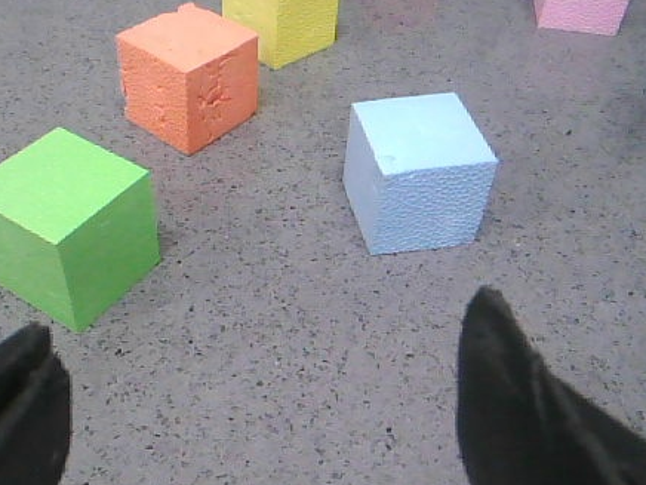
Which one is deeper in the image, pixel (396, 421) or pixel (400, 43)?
Probably pixel (400, 43).

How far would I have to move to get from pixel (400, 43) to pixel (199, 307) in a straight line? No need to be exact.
Straight line: 29 cm.

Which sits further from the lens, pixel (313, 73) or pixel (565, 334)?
I'd go with pixel (313, 73).

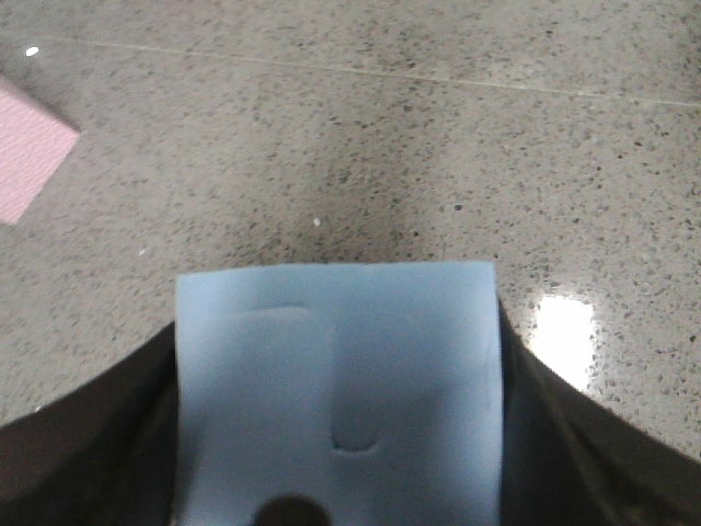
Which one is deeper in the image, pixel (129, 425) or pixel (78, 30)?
Probably pixel (78, 30).

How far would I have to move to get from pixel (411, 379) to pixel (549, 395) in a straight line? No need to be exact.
Straight line: 2 cm.

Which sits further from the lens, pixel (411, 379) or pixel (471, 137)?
I'd go with pixel (471, 137).

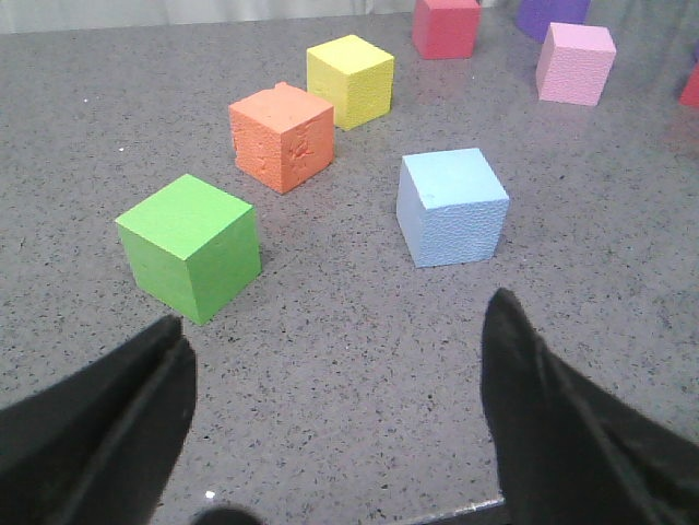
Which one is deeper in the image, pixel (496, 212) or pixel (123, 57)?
Probably pixel (123, 57).

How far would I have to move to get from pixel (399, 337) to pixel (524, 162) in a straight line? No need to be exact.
Straight line: 23 cm.

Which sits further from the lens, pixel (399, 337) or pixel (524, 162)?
I'd go with pixel (524, 162).

